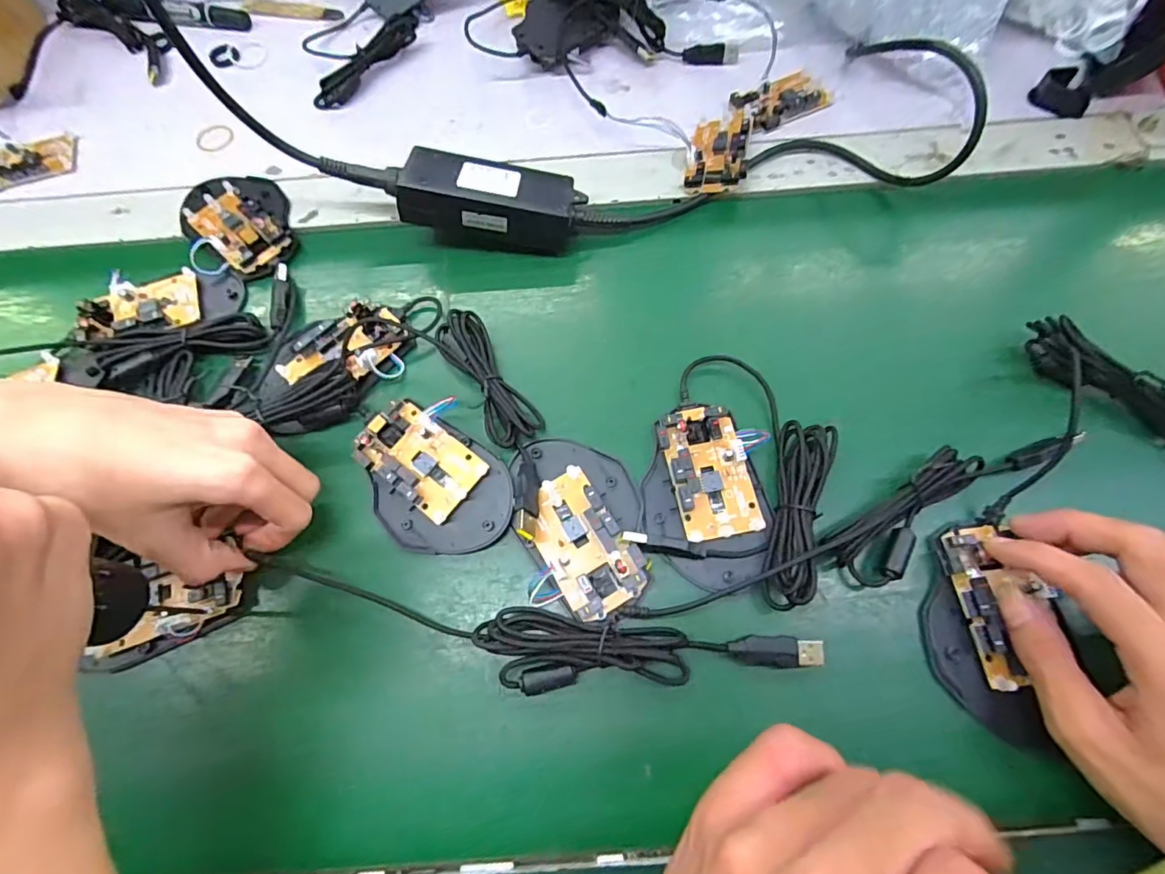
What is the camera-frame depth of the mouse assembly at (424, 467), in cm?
30.7
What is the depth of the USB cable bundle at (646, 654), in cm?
26.9
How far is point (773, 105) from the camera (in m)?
0.42
